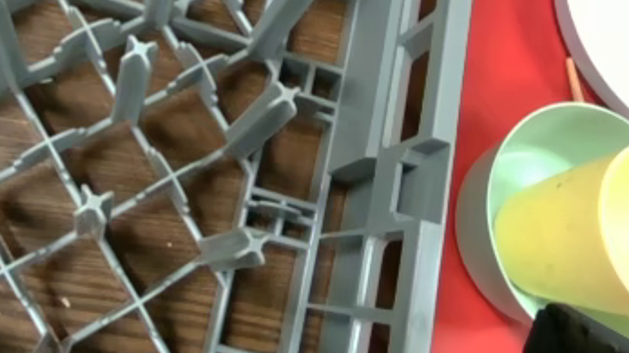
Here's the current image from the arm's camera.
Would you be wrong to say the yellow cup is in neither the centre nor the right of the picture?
yes
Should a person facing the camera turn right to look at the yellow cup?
no
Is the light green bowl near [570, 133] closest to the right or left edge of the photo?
right
